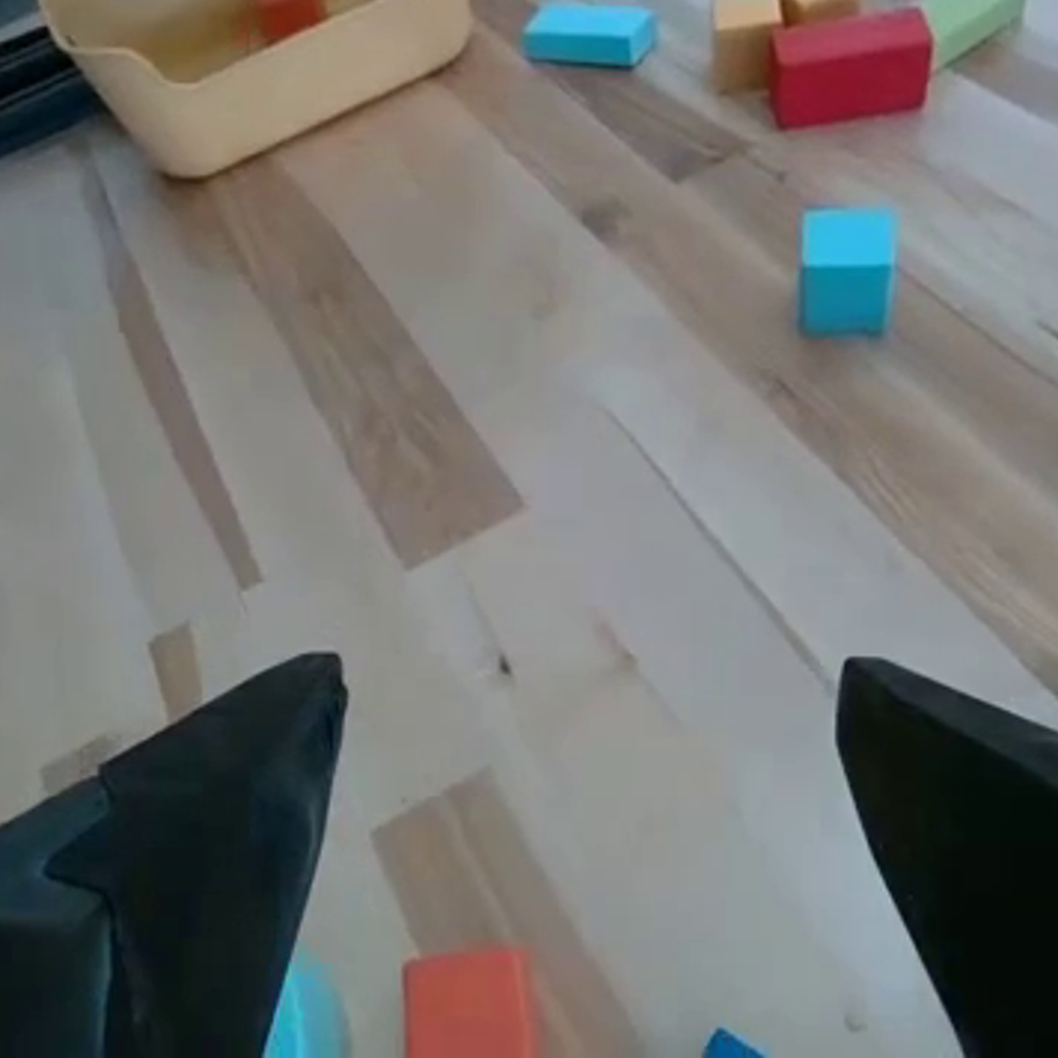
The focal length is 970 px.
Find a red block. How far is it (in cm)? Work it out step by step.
Pixel: (848, 63)
Edges: (773, 81), (932, 55)
Size in the image = √((932 - 773)² + (81 - 55)²) = 161 px
Actual size ≈ 6.4 cm
Depth = focal length · actual size / size in the image = 970 · 6.4 / 161 = 38.6 cm
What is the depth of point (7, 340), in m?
0.455
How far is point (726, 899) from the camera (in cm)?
24.0
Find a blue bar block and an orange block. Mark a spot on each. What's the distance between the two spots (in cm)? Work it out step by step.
Blue bar block: at (848, 239), depth ≈ 32.9 cm
Orange block: at (465, 988), depth ≈ 22.4 cm
Difference in the image plane ≈ 24.3 cm
Depth difference = 32.9 - 22.4 = 10.5 cm
Total distance = √(difference in the image plane² + depth difference²) = √(24.3² + 10.5²) = 26.5 cm
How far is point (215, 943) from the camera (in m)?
0.074
